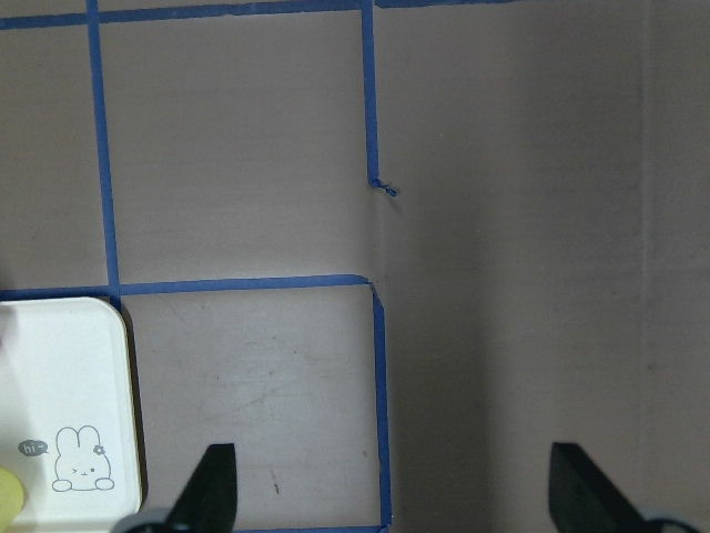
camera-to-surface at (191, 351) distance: 47.3 centimeters
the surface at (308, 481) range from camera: 48.2 centimeters
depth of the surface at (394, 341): 46.9 centimeters
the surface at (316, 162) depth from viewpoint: 45.7 centimeters
